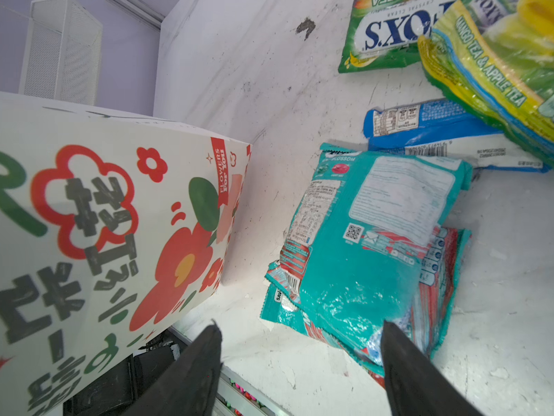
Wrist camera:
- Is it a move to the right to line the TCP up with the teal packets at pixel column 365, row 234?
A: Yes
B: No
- A
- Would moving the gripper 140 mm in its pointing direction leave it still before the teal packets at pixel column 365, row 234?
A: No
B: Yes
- A
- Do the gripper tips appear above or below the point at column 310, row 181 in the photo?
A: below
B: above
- A
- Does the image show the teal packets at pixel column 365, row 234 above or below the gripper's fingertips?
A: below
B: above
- B
